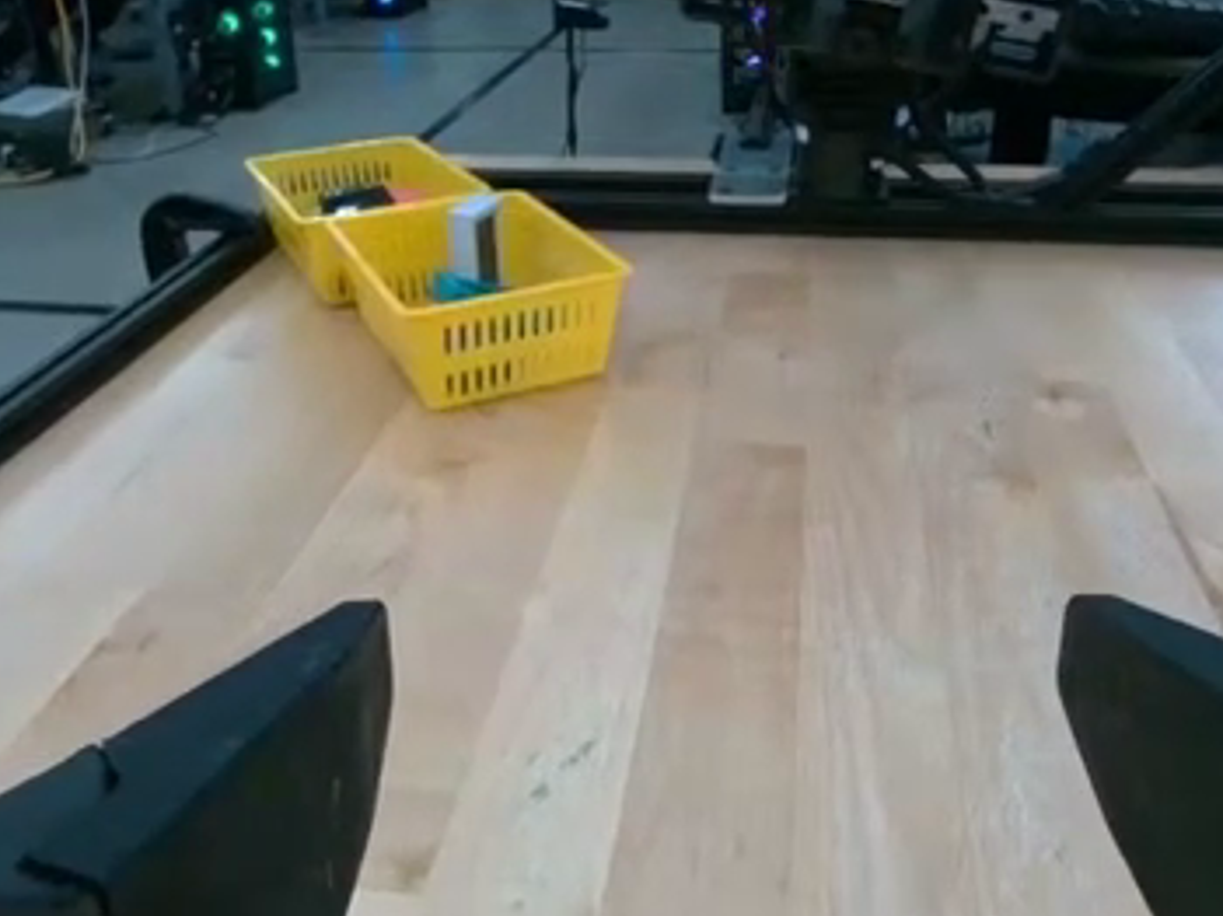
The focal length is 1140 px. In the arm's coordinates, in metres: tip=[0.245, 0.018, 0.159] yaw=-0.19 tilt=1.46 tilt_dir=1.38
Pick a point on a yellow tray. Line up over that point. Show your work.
Yellow tray: pixel (504, 326)
Where the gripper would land: below the picture
Offset right in the picture: about -0.063 m
Offset up in the picture: about 0.393 m
Picture right, in the arm's axes = (cos(yaw), sin(yaw)) = (cos(-0.19), sin(-0.19)) = (0.982, -0.189)
Picture up, in the arm's axes = (-sin(yaw), cos(yaw)) = (0.189, 0.982)
Move = offset right * picture right + offset up * picture up = -0.063 * (0.982, -0.189) + 0.393 * (0.189, 0.982) = (0.012, 0.398) m
New position = tip + move = (0.245, 0.018) + (0.012, 0.398) = (0.257, 0.416) m
Distance to move = sqrt(0.012^2 + 0.398^2) = 0.398 m
Lined up to begin with (within 0.02 m)? 0.398 >= 0.02, so no
